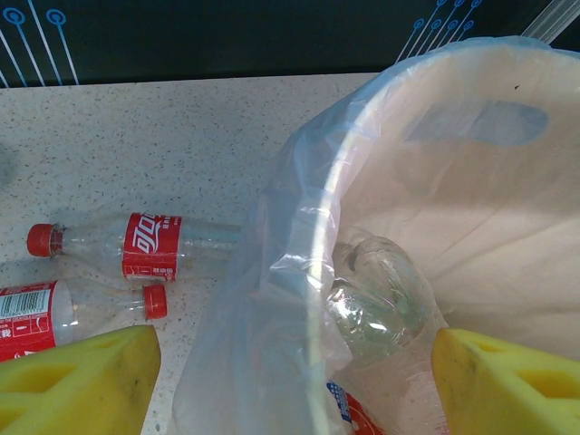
Prompt: What depth does the camera see the bottle at (138, 245) at?
Response: It's about 0.306 m away.

Prompt: Give the true size of the red cap at (154, 294) along its longest axis.
Response: Approximately 0.029 m.

Prompt: How much jaw opening does the red cap at (154, 294) require?
Response: Looks like 0.019 m.

Prompt: Say the depth of the red cap at (154, 294).
Response: 0.312 m, roughly.

Prompt: distance from the bottle at (138, 245) to the red cap at (154, 294)?
Response: They're about 0.046 m apart.

